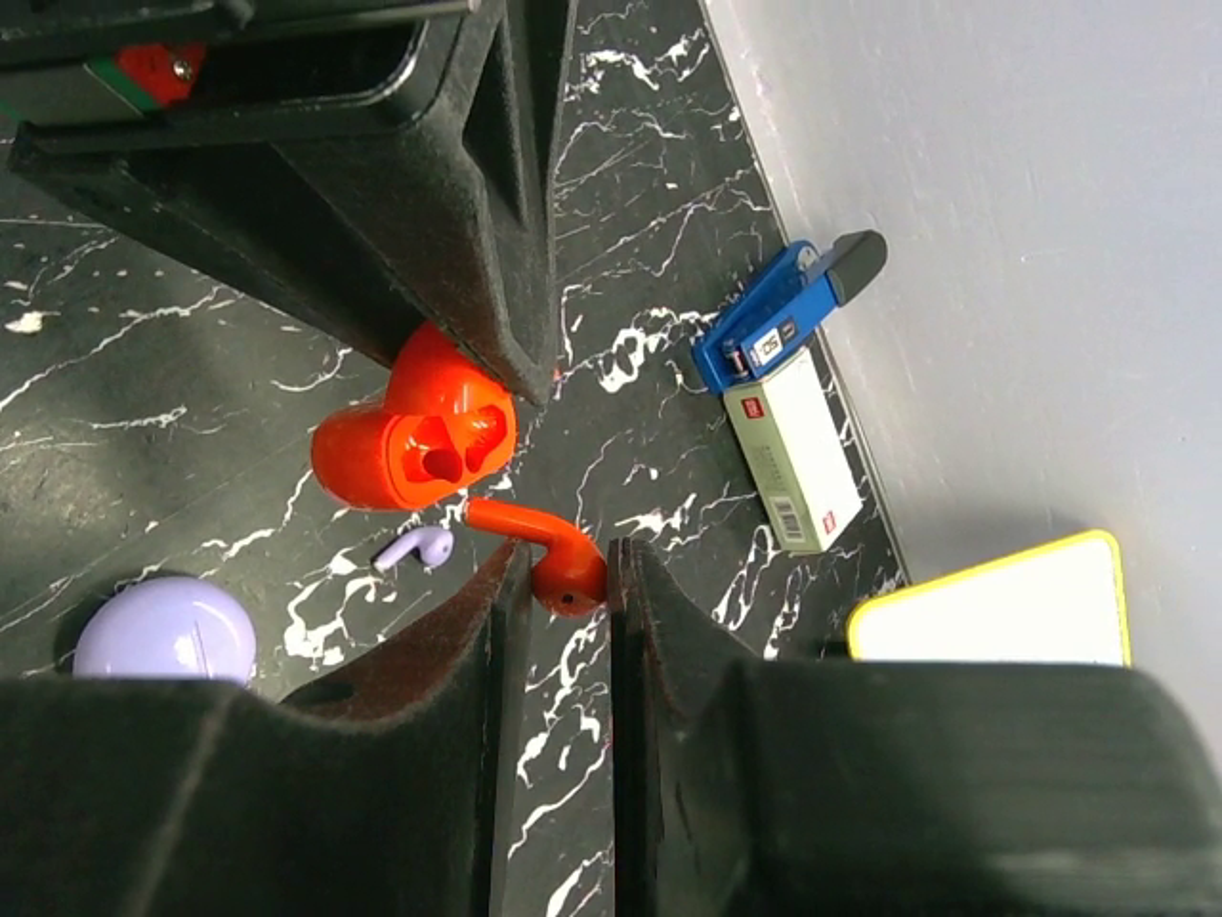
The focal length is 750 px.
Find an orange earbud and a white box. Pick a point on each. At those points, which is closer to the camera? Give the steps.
Orange earbud: pixel (569, 574), depth ≈ 14.0 cm
White box: pixel (783, 421), depth ≈ 43.1 cm
Compare the depths: 14.0 < 43.1
Closer to the camera: orange earbud
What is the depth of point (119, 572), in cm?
23.5
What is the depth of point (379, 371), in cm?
29.8
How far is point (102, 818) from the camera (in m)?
0.029
